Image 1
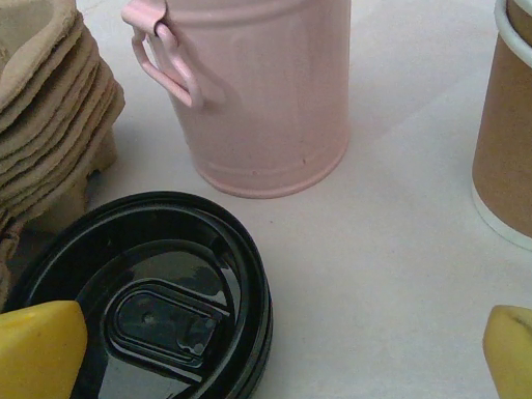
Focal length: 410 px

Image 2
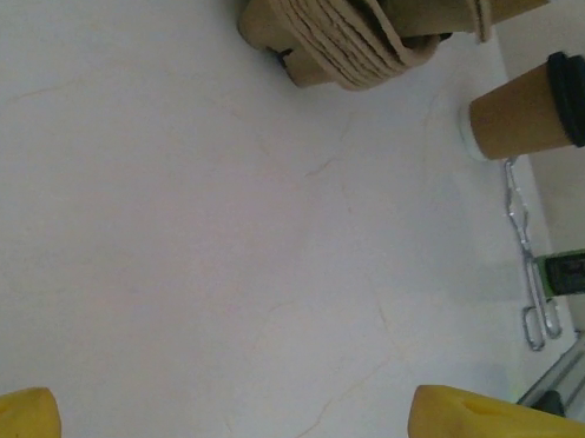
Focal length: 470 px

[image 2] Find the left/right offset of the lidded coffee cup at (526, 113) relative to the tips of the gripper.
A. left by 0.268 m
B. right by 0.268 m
B
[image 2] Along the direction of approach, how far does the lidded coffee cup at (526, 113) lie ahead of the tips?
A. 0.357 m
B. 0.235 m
A
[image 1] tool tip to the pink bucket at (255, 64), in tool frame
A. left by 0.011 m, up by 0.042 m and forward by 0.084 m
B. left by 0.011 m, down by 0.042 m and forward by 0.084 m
A
